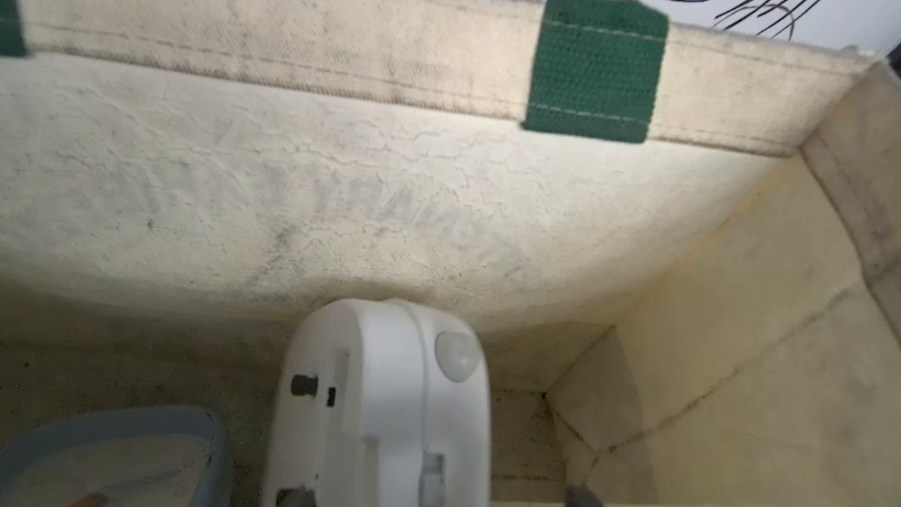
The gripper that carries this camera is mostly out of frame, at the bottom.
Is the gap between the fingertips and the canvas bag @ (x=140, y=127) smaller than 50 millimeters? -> nope
